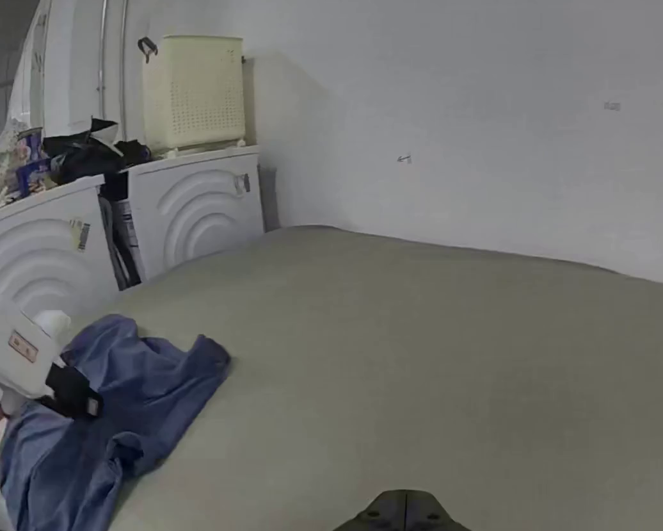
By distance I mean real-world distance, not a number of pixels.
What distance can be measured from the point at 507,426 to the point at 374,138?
43.59 inches

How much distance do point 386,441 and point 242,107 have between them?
1.509m

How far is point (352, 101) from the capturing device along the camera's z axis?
1.258 m

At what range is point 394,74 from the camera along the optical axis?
113.0 centimetres

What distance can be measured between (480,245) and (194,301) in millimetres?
846

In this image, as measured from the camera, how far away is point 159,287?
0.933 m

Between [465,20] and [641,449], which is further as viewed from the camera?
[465,20]

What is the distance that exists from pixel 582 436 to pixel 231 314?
2.050 ft

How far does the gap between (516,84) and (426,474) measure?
1.045 meters

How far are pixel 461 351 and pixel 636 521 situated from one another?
32.9 centimetres

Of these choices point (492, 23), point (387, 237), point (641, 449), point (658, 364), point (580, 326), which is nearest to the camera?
point (641, 449)

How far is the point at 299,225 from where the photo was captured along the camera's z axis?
1.468 metres

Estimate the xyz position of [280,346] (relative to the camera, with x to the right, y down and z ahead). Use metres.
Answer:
(-0.082, 0.124, 0.559)

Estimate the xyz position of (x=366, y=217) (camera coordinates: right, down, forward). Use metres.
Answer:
(0.125, -0.179, 1.350)

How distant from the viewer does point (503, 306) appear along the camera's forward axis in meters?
0.619

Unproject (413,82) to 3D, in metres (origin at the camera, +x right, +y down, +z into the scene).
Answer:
(0.235, -0.610, 1.097)

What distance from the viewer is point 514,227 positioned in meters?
1.003

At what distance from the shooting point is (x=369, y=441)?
13.52 inches

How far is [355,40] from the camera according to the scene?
118.4 cm

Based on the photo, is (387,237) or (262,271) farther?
(387,237)

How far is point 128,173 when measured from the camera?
1040mm

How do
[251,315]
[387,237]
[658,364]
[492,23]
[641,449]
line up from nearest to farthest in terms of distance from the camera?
1. [641,449]
2. [658,364]
3. [251,315]
4. [492,23]
5. [387,237]

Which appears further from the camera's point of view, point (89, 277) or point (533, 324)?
point (89, 277)
